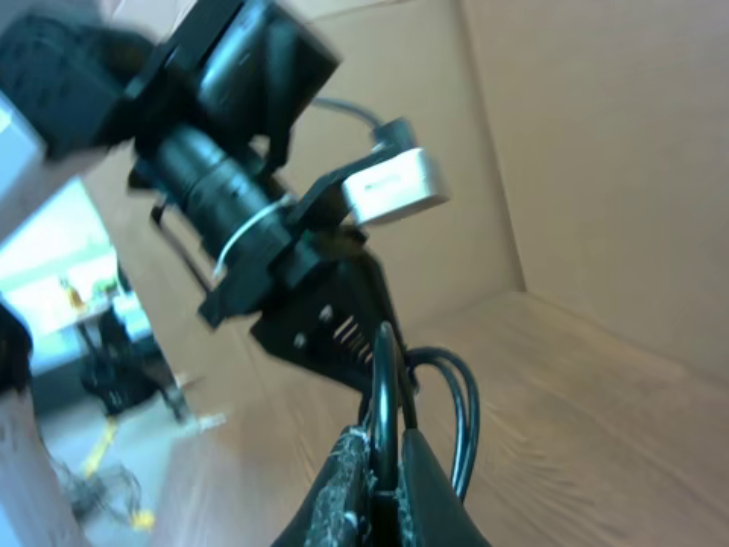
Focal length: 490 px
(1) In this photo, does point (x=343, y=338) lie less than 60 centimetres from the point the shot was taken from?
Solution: yes
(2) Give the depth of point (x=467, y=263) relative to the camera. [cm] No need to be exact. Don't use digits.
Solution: one hundred twelve centimetres
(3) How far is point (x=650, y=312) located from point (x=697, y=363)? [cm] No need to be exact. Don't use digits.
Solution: nine centimetres
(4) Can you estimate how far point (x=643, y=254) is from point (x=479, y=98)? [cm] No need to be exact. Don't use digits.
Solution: forty-nine centimetres
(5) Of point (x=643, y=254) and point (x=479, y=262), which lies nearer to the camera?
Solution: point (x=643, y=254)
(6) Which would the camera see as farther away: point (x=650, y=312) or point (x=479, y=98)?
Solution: point (x=479, y=98)
